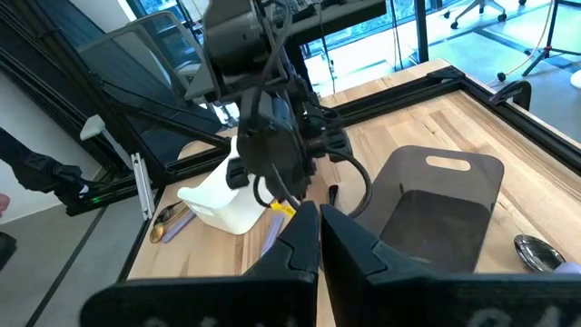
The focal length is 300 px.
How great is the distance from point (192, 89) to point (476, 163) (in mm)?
971

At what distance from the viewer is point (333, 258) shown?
3.18 inches

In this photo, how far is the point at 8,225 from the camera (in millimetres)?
2738

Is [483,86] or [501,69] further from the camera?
[501,69]

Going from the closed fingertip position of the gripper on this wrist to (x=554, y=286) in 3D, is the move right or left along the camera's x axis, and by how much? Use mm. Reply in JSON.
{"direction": "right", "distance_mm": 21}

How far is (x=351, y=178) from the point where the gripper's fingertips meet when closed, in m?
0.440

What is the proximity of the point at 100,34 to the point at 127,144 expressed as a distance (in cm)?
283.0

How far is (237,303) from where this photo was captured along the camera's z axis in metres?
0.034

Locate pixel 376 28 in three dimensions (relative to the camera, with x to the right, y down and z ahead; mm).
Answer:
(914, -1535, 3340)

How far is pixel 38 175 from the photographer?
2.190 feet

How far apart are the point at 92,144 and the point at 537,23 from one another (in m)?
4.213

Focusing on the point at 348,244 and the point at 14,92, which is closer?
the point at 348,244

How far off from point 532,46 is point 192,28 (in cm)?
298.7

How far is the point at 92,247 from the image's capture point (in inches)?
80.69

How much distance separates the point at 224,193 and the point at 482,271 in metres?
0.428

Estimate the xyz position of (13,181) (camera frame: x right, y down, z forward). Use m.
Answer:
(-2.498, 0.159, 2.565)

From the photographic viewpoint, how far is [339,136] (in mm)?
419

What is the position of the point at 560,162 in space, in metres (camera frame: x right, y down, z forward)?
(0.383, -0.001, 0.421)

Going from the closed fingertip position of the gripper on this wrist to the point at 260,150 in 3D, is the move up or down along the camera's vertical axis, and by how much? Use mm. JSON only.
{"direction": "up", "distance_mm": 31}

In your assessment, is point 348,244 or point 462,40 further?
point 462,40

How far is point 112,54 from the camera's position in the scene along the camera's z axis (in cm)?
180.7

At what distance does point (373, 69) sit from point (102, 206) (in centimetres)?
261.6

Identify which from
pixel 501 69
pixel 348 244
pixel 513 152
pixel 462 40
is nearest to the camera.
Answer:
pixel 348 244

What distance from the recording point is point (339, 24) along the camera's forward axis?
945mm

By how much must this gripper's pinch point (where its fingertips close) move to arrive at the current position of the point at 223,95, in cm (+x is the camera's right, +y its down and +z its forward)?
(-9.0, -9.2, 21.2)

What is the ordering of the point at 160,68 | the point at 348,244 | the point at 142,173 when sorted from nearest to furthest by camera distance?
the point at 348,244 → the point at 142,173 → the point at 160,68

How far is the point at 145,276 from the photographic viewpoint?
515 millimetres
